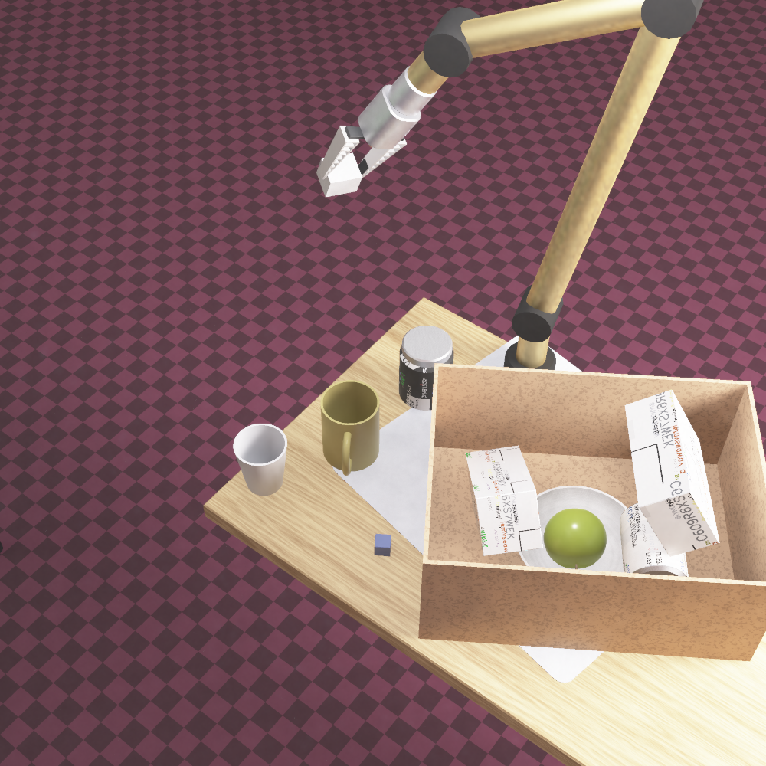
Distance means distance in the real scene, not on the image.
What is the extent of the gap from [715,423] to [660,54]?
51.3 centimetres

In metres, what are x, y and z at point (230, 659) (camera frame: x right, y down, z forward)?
(-0.294, 0.534, 2.202)

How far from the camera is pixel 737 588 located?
4.109ft

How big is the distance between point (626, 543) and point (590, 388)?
210 mm

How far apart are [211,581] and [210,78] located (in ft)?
5.845

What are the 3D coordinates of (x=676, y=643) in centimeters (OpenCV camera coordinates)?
(34.9, 30.9, 135.1)

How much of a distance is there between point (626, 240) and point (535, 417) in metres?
1.609

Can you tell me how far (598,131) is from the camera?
52.06 inches

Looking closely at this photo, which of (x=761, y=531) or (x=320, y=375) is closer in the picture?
(x=761, y=531)

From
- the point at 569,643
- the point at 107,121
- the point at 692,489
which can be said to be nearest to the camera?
the point at 692,489

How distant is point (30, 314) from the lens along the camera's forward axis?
9.229ft

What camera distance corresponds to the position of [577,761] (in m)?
1.290

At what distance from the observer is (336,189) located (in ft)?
5.025

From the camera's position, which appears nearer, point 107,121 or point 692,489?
point 692,489

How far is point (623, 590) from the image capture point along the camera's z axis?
50.12 inches

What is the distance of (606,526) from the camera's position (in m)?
1.483

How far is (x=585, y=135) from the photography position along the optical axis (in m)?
3.304

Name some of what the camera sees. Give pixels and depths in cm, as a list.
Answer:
- box [670,474]: 127.9 cm
- jar [420,364]: 155.2 cm
